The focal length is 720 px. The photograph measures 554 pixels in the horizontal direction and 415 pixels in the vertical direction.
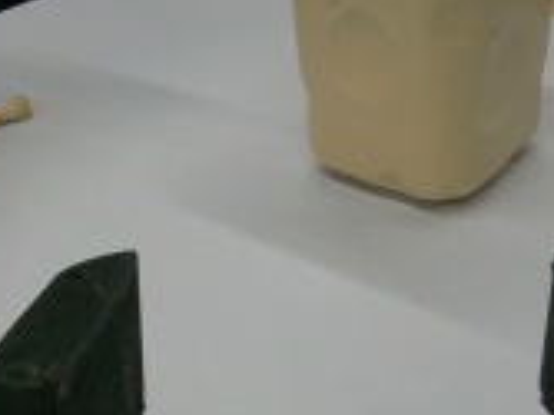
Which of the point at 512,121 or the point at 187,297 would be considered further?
the point at 512,121

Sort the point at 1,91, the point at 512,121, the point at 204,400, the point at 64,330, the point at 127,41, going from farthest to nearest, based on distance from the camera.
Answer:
the point at 127,41 → the point at 1,91 → the point at 512,121 → the point at 204,400 → the point at 64,330

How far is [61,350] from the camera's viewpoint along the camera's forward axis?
0.239 ft

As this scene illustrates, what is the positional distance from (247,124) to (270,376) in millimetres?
177

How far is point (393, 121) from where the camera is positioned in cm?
27.4

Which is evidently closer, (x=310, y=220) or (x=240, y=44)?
(x=310, y=220)

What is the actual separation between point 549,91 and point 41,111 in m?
0.28

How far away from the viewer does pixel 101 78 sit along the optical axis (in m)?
0.45

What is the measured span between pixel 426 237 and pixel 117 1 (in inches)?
15.31

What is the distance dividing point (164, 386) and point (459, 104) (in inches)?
5.58

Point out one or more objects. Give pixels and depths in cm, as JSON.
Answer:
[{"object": "cream cup", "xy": [429, 24], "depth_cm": 24.3}]

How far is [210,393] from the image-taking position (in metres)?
0.22

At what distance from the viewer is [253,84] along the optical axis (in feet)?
1.36

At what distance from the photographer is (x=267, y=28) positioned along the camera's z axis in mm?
488

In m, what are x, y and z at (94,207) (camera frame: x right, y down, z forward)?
(-0.081, 0.000, 0.324)

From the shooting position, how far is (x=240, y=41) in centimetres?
47.5

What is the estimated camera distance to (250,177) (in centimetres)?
33.0

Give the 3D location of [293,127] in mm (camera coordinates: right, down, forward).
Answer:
(8, -39, 366)
